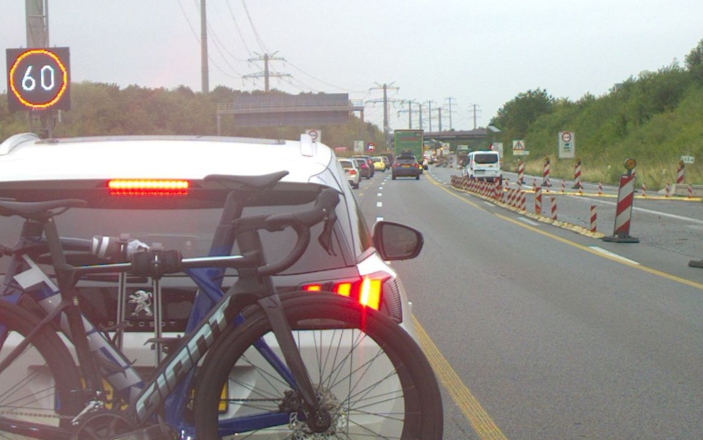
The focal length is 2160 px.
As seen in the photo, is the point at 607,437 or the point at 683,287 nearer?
the point at 607,437

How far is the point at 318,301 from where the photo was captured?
21.2 feet

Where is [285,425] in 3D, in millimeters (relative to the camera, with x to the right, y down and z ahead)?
(-197, 602, 6409)

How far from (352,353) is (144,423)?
26.0 inches

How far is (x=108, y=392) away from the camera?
6.04 m

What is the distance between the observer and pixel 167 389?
5595mm

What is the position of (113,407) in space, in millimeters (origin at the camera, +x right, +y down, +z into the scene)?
(-695, 542, 6306)

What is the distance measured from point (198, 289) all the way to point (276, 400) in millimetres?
658

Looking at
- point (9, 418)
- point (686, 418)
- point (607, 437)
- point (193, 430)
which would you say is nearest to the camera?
point (193, 430)

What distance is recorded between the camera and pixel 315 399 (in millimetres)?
5898

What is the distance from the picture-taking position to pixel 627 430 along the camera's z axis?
39.9ft

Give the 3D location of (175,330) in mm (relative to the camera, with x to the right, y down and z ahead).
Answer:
(-518, 325, 6390)

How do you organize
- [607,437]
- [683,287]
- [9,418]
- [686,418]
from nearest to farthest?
[9,418]
[607,437]
[686,418]
[683,287]

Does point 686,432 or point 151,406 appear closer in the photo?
point 151,406

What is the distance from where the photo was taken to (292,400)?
21.2 ft

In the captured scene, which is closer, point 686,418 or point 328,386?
point 328,386

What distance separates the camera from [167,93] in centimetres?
595

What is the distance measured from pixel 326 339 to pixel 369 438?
51 cm

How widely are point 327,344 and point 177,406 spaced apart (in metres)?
0.52

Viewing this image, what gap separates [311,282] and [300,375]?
373 mm

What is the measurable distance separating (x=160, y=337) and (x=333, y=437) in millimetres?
768

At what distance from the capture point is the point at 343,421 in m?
6.07

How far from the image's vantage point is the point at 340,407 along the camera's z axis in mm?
6338
